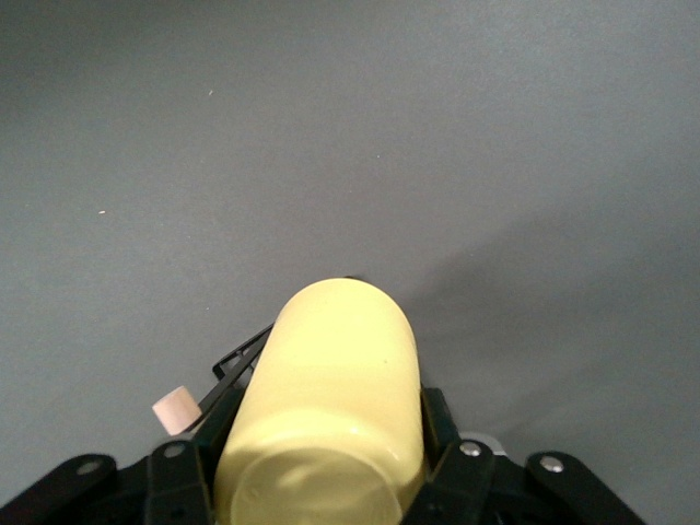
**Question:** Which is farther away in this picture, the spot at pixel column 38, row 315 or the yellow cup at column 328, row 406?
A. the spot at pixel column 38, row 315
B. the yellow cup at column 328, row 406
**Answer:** A. the spot at pixel column 38, row 315

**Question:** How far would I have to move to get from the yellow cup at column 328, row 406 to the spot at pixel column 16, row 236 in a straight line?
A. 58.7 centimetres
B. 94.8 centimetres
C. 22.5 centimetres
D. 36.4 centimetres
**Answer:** D. 36.4 centimetres

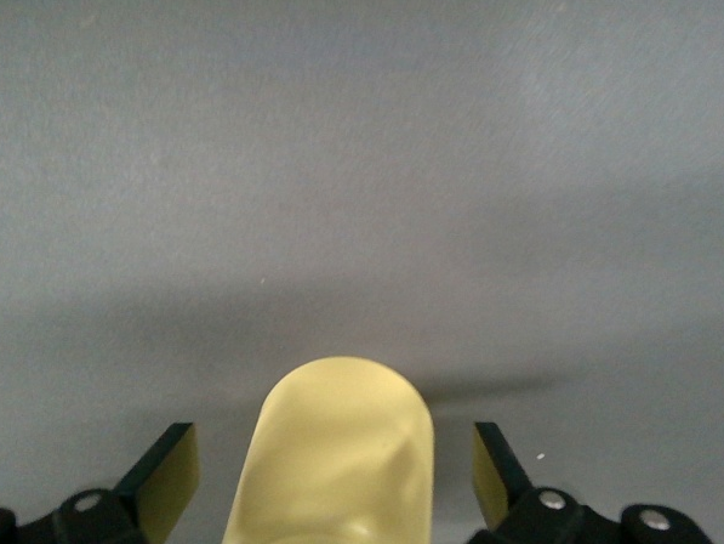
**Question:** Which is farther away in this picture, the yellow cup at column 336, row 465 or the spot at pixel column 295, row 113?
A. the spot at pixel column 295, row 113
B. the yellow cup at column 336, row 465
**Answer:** A. the spot at pixel column 295, row 113

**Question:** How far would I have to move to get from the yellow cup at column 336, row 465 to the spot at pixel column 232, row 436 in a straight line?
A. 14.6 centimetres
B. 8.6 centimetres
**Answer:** B. 8.6 centimetres

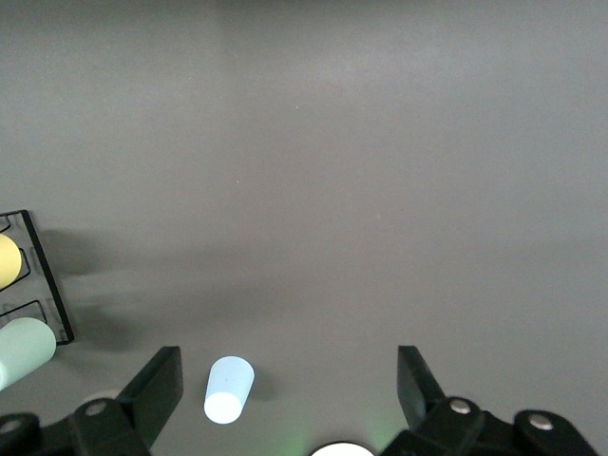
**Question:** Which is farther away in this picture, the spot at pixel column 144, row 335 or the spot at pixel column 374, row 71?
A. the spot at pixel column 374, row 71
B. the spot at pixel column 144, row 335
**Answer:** B. the spot at pixel column 144, row 335

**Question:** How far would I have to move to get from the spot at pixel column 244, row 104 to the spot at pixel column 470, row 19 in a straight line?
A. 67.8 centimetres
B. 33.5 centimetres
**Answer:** B. 33.5 centimetres

